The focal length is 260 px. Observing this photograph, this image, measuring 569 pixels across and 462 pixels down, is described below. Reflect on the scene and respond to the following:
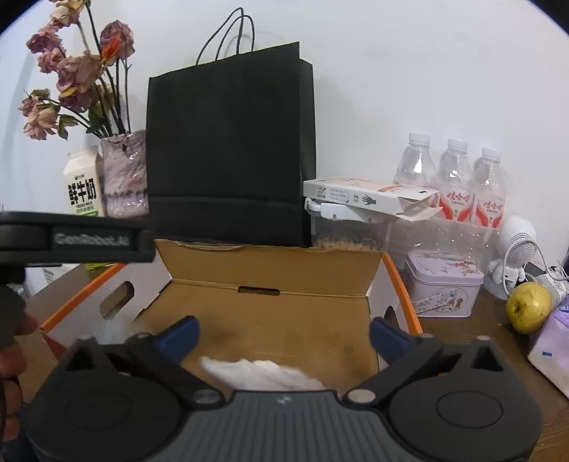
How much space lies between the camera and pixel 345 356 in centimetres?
25.4

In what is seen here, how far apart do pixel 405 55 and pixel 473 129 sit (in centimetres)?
15.5

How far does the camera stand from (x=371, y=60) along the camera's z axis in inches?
11.95

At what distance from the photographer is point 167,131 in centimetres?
32.6

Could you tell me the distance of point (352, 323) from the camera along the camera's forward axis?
298 mm

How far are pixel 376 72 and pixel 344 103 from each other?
7.4 centimetres

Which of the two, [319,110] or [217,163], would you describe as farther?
[319,110]

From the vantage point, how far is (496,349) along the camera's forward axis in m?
0.067

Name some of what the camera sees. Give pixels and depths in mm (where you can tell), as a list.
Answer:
- white crumpled tissue (263,373)
- white carton (370,199): 273 mm
- pear (528,307)
- tin (445,284): 277 mm

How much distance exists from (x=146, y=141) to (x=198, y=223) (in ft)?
0.520

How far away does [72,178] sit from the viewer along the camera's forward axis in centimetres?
34.4

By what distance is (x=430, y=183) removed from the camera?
1.102 ft

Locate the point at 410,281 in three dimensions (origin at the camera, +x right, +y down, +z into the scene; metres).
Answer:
(0.157, 0.033, 0.303)

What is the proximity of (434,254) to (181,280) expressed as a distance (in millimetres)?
370

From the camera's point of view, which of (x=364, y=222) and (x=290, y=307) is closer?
(x=364, y=222)

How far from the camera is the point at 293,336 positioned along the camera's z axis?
28.4 centimetres

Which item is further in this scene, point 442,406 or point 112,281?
point 112,281

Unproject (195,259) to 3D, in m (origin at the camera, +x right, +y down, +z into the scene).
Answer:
(-0.126, 0.005, 0.357)
